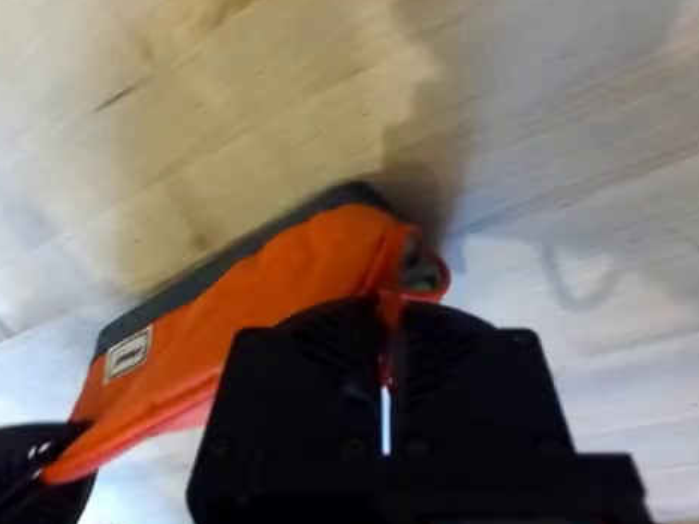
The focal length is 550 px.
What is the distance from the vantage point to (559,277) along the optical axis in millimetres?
266

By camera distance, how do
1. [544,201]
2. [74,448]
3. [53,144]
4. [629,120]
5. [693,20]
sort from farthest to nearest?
[53,144], [74,448], [544,201], [629,120], [693,20]

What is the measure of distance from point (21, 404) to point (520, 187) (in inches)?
17.18

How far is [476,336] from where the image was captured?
0.14 m

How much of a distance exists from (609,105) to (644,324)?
114 millimetres

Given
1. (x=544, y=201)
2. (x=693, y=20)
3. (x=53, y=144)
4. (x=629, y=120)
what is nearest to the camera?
(x=693, y=20)

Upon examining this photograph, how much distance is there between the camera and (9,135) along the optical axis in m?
0.32

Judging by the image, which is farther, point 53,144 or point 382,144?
point 53,144

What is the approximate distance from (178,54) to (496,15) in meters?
0.15

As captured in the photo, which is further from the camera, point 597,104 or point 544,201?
point 544,201

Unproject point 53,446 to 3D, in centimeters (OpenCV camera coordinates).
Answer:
(-15.7, 9.9, 30.2)

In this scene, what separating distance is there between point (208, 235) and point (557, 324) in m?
0.20

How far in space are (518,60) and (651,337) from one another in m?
0.15

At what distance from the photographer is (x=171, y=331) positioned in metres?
0.28

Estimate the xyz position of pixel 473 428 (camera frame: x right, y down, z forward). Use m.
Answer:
(0.026, 0.035, 0.114)

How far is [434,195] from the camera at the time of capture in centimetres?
26.2

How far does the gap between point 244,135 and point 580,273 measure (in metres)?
0.18

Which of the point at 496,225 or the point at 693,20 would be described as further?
the point at 496,225

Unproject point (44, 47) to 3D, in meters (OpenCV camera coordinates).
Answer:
(-0.151, -0.107, 0.279)

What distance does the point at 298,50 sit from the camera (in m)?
0.24

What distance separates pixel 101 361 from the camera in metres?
0.33

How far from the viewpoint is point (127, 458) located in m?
0.47

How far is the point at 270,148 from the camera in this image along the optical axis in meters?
0.27
